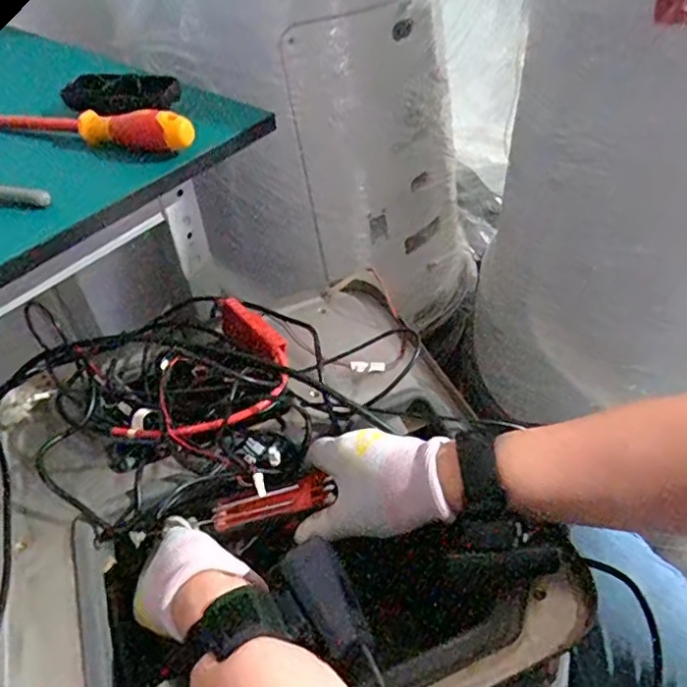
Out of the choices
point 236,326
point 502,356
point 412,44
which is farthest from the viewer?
point 502,356

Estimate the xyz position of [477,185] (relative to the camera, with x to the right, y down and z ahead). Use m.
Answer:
(0.317, -0.373, 1.379)

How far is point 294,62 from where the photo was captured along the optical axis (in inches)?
29.77

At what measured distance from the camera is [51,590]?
399 millimetres

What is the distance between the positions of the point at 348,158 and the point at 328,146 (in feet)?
0.121

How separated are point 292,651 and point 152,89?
50.9 cm

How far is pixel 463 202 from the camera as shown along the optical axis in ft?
4.559

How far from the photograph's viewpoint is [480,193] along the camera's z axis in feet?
4.544

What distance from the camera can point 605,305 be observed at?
0.698m

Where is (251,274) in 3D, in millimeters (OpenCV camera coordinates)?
(-150, -113, 954)

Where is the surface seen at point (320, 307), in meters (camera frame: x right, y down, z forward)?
(-0.023, -0.036, 0.585)

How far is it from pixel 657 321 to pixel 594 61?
0.296 meters

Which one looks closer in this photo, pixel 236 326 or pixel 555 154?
pixel 236 326

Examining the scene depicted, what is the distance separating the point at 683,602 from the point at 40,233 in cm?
66.0

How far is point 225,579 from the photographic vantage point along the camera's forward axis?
36.3 centimetres

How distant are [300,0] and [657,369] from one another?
2.101ft

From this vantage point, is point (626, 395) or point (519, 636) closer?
point (519, 636)

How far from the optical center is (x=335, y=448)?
421 millimetres

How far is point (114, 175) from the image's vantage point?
0.557 meters

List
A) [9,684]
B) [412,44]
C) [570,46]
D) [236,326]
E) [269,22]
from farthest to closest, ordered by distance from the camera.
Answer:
[412,44] → [269,22] → [570,46] → [236,326] → [9,684]

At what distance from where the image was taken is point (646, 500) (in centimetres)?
35.1

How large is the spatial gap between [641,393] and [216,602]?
2.003 feet

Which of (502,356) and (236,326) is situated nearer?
(236,326)
